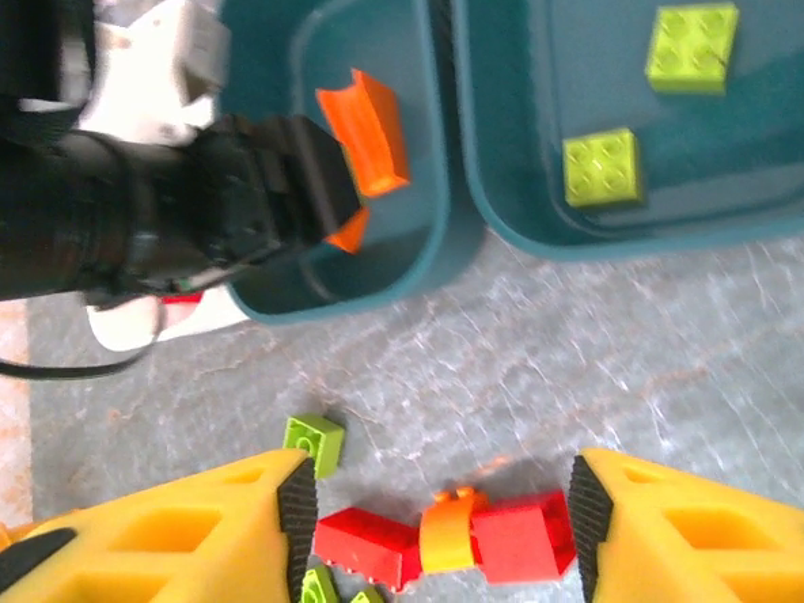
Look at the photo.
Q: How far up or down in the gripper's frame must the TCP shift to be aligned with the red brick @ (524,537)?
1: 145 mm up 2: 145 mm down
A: 2
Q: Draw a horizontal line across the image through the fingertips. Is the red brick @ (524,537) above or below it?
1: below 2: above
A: 1
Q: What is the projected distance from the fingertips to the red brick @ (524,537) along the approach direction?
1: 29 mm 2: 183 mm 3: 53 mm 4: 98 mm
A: 4
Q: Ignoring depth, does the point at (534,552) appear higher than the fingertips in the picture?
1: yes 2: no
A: 2
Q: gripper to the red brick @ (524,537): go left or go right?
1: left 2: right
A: 2
